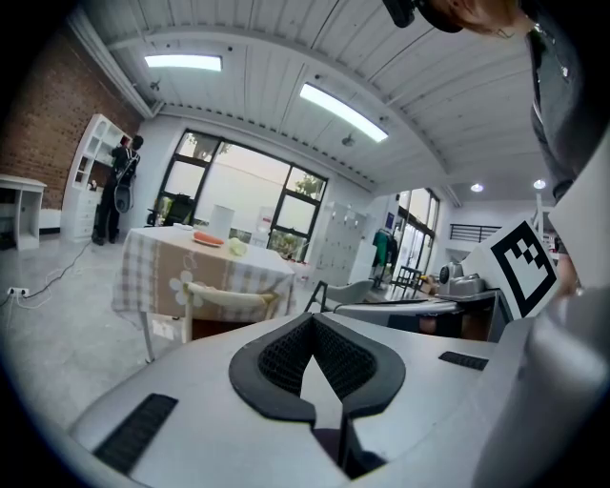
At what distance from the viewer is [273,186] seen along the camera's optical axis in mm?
3003

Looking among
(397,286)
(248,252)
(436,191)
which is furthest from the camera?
(436,191)

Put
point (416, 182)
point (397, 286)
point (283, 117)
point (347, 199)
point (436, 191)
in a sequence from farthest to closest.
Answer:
point (436, 191) > point (397, 286) > point (347, 199) > point (416, 182) > point (283, 117)

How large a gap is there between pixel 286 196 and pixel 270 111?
173.0 centimetres

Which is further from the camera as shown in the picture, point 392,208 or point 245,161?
point 392,208

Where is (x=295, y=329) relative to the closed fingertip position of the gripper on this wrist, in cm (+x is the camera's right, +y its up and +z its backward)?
(-1.6, -0.4, 2.4)

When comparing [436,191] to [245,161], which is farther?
[436,191]

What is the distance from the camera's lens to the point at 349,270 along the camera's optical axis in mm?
3063

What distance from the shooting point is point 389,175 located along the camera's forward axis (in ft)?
9.42

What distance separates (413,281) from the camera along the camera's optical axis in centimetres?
379.7

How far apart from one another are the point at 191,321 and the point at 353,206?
3599 millimetres

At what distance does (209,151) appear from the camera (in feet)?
7.81

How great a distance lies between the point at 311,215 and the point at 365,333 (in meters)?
3.38

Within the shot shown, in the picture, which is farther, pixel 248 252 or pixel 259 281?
pixel 248 252

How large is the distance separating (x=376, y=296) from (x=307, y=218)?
2333 millimetres

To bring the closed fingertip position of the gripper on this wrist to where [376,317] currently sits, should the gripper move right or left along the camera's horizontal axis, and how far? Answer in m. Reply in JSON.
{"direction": "right", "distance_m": 0.041}

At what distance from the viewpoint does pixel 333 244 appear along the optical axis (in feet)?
9.34

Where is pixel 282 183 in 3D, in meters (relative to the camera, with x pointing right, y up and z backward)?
(-0.578, 1.330, -3.064)

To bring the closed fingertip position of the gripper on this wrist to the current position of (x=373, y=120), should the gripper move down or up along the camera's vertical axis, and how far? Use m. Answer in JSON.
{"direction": "up", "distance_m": 1.521}

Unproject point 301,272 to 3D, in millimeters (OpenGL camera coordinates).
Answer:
(-138, -596, -2878)

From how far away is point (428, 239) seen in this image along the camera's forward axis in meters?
5.20

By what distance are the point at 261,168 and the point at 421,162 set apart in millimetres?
3171

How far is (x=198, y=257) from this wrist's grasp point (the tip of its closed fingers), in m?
0.61

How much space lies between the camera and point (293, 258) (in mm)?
3302

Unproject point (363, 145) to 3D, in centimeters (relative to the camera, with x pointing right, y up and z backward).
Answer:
(99.6, 176.7, -222.6)

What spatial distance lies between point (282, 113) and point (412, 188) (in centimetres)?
296.0

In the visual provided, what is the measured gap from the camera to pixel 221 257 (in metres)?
0.54
